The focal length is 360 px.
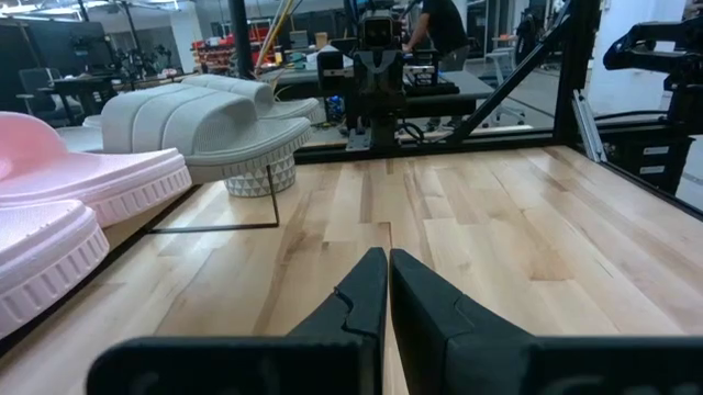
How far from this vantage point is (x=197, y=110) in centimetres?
31.6

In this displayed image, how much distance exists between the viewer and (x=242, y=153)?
0.336m

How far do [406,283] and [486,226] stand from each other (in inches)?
12.26

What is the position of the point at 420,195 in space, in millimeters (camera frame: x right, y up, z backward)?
(80, 6, -435)

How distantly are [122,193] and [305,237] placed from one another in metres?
0.197

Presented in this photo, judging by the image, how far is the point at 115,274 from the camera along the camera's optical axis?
35.7 centimetres

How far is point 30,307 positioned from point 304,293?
196mm

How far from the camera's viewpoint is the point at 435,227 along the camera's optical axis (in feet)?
1.227

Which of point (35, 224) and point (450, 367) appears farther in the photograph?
point (35, 224)

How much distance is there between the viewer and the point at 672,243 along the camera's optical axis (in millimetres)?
317

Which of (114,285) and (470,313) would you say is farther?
(114,285)

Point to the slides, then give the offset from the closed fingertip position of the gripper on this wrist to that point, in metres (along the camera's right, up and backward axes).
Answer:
[203,114], offset (-0.144, 0.096, -0.205)

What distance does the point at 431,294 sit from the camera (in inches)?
2.91

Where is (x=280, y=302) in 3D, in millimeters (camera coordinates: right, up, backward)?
(-63, -86, -302)

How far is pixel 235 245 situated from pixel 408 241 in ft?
0.602

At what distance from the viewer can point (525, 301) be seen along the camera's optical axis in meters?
0.278

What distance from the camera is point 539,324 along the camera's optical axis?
0.261 m

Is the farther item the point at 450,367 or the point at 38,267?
the point at 38,267
